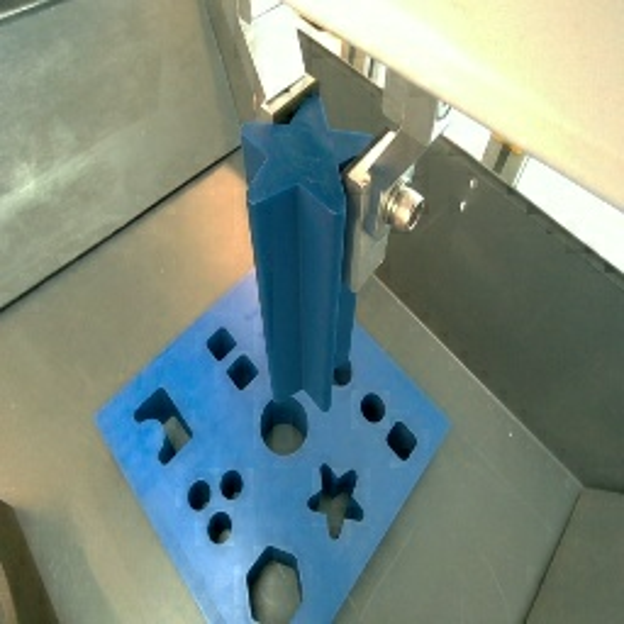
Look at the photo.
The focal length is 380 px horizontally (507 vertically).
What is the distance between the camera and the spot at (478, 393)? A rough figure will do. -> 42 cm.
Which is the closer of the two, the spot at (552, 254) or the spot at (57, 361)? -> The spot at (552, 254).
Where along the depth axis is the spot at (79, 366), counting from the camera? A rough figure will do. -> 41 cm.
